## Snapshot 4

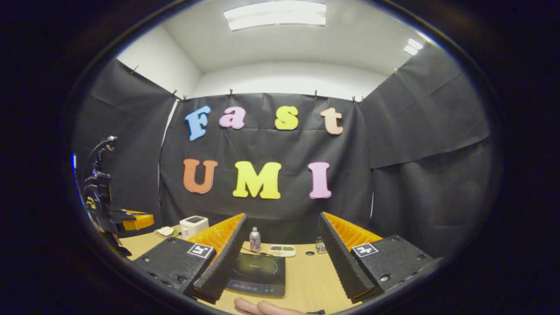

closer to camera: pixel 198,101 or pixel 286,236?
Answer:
Between pixel 198,101 and pixel 286,236, the lens is nearest to pixel 286,236.
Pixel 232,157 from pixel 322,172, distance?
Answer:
distance from pixel 232,157 to pixel 322,172 is roughly 69.5cm
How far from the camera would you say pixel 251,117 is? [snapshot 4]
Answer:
The range from the camera to pixel 251,117 is 114.9cm.
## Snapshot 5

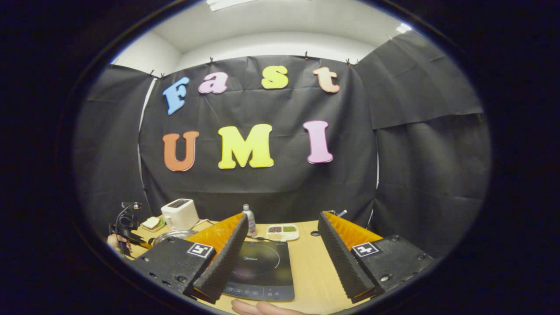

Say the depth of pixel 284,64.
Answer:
From the viewpoint of this photo, pixel 284,64 is 88.4cm away.
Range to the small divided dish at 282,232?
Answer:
The camera's distance to the small divided dish at 282,232 comes out to 61.8cm.
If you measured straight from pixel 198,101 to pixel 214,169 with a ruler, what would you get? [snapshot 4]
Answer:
The segment joining pixel 198,101 and pixel 214,169 has a length of 83.8cm.
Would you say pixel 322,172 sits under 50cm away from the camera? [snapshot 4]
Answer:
Nope.
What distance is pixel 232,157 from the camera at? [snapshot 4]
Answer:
Judging by eye, pixel 232,157 is 104.9cm from the camera.
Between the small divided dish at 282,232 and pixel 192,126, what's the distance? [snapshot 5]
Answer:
In the real scene, the small divided dish at 282,232 and pixel 192,126 are separated by 91.3cm, point to point.
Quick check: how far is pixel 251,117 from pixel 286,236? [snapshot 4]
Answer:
The Euclidean distance from pixel 251,117 to pixel 286,236 measures 112.8cm.
